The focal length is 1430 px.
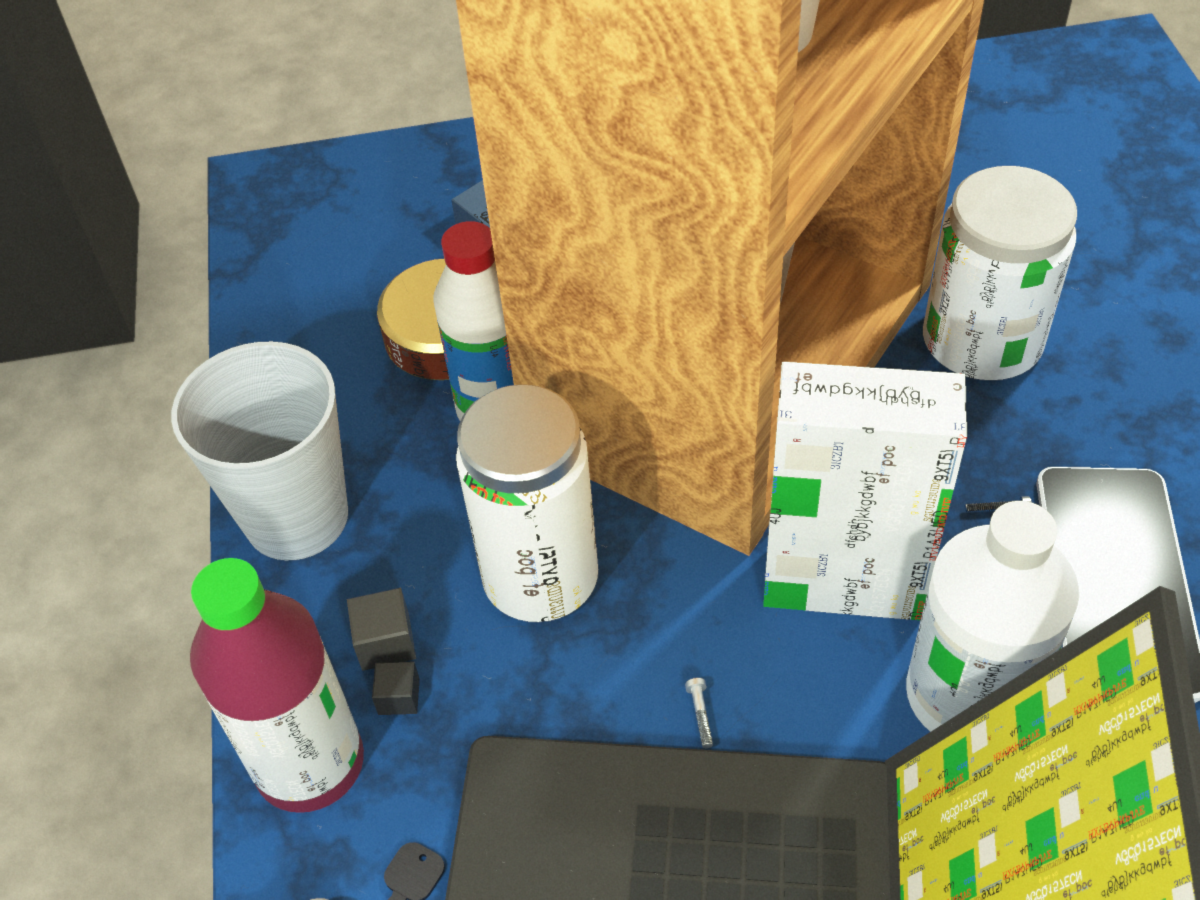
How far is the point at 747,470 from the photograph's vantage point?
2.566ft

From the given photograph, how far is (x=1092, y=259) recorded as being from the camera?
97.9 cm

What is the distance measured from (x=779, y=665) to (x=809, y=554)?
7.0cm

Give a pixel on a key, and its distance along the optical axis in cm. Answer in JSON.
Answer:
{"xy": [413, 872], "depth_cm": 73.4}

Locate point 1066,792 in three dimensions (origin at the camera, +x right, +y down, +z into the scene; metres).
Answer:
(0.199, 0.146, 0.609)

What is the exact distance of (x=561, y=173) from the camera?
2.261 feet

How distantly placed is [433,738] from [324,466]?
163 mm

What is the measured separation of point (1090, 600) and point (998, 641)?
6.15 inches

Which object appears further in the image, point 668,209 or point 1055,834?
point 668,209

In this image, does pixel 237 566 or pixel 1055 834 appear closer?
pixel 1055 834

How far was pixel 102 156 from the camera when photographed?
6.857ft

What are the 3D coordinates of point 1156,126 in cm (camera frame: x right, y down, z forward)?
(41.2, -23.9, 105.8)

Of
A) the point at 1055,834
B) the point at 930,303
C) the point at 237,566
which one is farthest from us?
the point at 930,303

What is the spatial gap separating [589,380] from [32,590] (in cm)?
128.2

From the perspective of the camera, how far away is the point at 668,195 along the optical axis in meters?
0.658

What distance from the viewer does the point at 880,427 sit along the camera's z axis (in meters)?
0.683

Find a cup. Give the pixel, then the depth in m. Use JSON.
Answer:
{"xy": [261, 424], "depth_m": 0.858}

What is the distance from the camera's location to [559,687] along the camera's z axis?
2.620 ft

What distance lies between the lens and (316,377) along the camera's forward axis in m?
0.818
